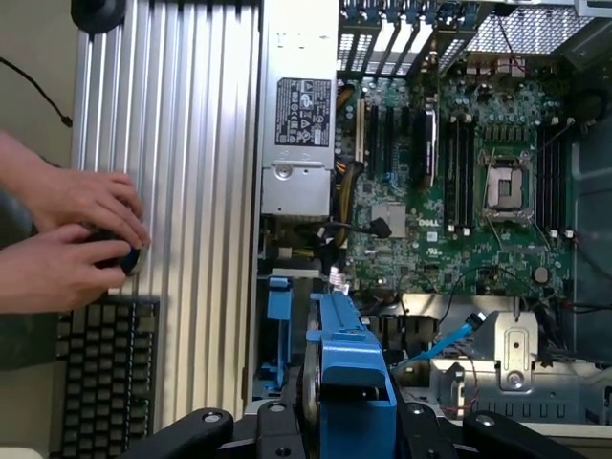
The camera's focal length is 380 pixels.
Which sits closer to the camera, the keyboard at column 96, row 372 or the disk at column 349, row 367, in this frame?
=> Of the disk at column 349, row 367 and the keyboard at column 96, row 372, the one nearer the lens is the disk.
